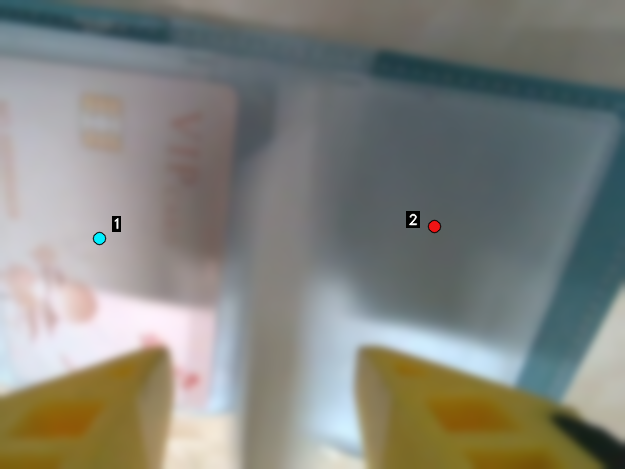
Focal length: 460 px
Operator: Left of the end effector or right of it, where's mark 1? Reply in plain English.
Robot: Going by the photo, left.
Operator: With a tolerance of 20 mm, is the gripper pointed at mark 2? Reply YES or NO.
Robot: NO.
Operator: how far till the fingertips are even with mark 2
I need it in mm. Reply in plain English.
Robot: Still 23 mm.
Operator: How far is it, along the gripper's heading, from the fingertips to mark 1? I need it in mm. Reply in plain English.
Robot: That'd be 22 mm.
